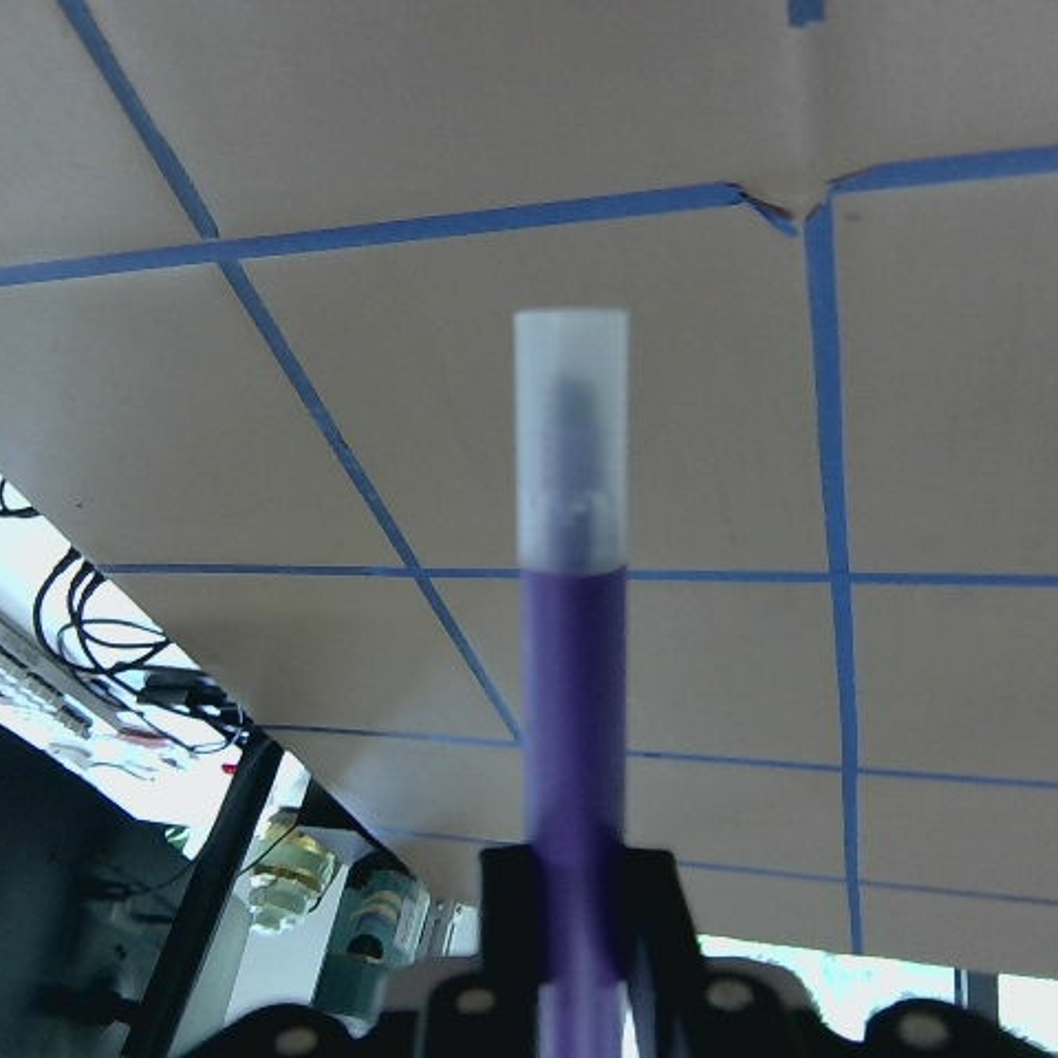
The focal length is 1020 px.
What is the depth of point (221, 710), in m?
1.021
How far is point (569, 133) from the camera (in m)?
0.350
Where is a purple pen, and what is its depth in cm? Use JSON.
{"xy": [569, 347], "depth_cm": 13.7}
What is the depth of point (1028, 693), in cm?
58.3
